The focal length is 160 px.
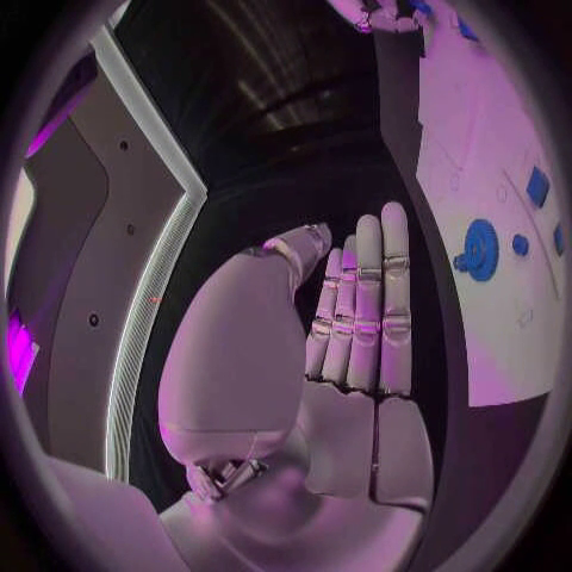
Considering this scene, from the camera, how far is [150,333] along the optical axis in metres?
1.102

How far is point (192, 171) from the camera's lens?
1532 mm

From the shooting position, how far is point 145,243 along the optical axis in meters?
1.128

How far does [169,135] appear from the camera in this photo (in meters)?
1.267

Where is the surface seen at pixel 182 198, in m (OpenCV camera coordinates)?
(-1.127, -0.759, 1.435)

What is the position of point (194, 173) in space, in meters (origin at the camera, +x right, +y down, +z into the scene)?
(-1.096, -1.069, 1.555)

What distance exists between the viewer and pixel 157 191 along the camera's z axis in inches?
47.87

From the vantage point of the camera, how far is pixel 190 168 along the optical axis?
1.511 metres

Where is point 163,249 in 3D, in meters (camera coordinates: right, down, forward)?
(-1.162, -0.278, 1.248)

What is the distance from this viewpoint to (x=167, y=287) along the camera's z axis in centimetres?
124.5

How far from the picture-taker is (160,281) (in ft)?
3.952

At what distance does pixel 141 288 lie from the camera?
1.067 meters
